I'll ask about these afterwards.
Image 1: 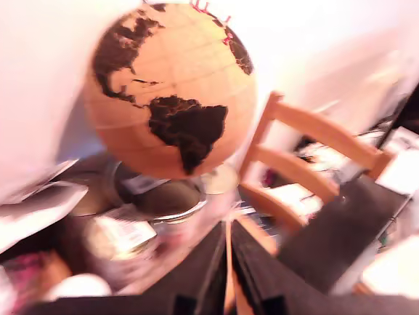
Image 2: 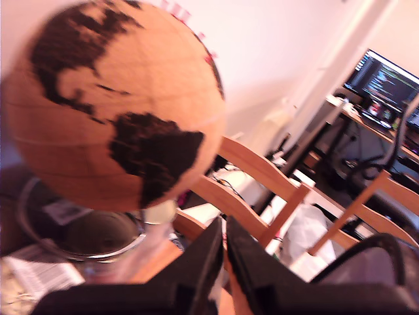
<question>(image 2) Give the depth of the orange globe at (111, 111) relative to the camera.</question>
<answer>25.2 cm</answer>
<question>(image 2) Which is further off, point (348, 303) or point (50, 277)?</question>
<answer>Point (50, 277)</answer>
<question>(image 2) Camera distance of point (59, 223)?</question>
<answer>38.4 cm</answer>
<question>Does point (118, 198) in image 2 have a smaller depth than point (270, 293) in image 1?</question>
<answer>Nope</answer>
